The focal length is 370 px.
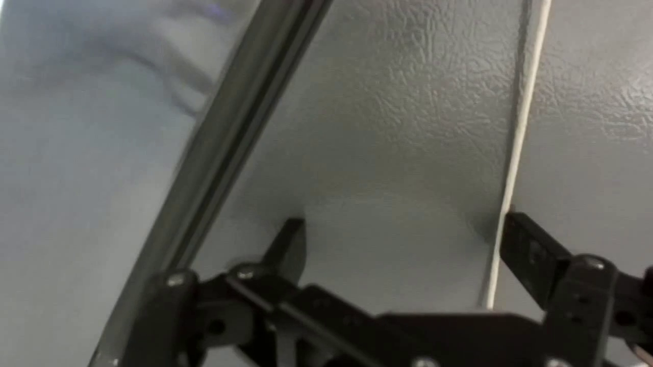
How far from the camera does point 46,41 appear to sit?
0.116 meters

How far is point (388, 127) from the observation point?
140mm

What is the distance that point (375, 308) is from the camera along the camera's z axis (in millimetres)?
172

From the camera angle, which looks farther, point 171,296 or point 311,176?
point 311,176

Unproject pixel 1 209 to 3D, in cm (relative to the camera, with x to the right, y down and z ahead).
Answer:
(-11.8, 0.9, 13.5)

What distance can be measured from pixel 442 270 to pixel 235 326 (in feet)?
0.311

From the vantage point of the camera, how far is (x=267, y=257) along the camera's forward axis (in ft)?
0.400

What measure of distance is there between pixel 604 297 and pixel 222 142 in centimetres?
12.7

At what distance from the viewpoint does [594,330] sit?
8.1 cm

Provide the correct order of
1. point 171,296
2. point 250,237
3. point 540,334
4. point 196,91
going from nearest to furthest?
point 540,334 < point 171,296 < point 196,91 < point 250,237

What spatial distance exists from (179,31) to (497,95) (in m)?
0.112

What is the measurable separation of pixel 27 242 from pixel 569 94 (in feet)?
0.690

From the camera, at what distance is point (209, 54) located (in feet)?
0.399

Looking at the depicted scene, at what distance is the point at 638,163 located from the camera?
0.508 feet

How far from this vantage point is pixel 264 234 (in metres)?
0.153

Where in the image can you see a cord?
[520, 117]

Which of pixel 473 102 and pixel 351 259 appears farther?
pixel 351 259

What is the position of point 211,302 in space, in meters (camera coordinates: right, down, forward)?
(-0.030, 0.030, 0.097)
